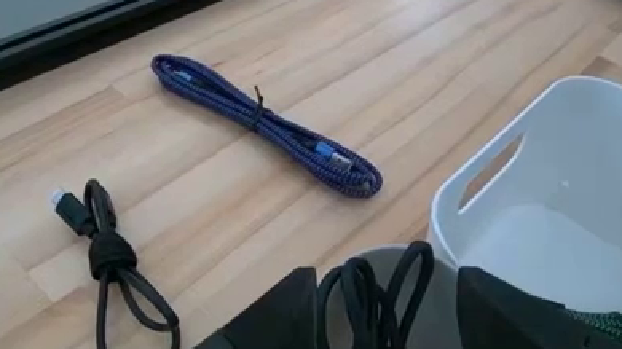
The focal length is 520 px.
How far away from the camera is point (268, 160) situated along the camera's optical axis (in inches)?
11.78

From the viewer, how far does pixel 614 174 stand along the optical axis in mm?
246

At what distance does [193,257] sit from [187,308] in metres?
0.03

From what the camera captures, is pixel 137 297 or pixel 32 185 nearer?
pixel 137 297

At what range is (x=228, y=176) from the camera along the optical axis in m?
0.29

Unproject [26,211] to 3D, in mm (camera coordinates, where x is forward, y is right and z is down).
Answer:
(265, -142, 19)

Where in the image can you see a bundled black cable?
[372, 309]

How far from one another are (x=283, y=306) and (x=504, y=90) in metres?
0.32

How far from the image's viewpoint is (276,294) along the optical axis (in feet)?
0.30

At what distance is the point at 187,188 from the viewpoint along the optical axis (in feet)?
0.92

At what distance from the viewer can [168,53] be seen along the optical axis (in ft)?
1.20

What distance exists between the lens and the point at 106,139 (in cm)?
30.4

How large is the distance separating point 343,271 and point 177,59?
0.23 m

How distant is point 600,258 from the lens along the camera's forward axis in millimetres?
256

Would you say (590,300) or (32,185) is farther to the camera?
(32,185)

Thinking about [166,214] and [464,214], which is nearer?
[464,214]

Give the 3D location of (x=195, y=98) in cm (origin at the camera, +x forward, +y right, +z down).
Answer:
(32.6, -7.0, -4.7)

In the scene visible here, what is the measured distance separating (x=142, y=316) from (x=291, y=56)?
8.48 inches
